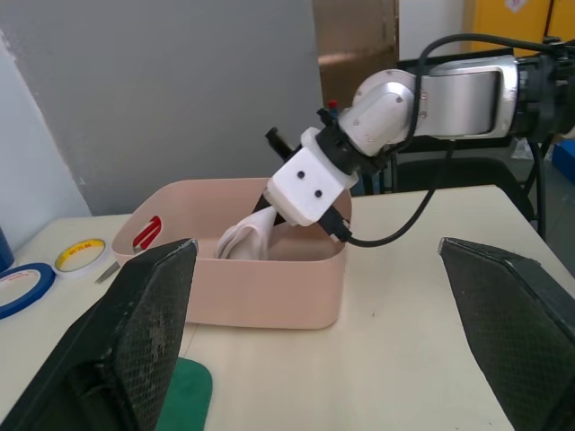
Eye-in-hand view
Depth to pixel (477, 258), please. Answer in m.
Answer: 0.081 m
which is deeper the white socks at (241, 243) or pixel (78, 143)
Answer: Pixel (78, 143)
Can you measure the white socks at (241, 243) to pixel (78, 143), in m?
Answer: 0.532 m
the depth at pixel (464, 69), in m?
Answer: 0.254 m
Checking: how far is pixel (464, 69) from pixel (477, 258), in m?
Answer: 0.224 m
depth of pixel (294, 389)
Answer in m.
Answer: 0.312 m
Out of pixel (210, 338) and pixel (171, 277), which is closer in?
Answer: Pixel (171, 277)
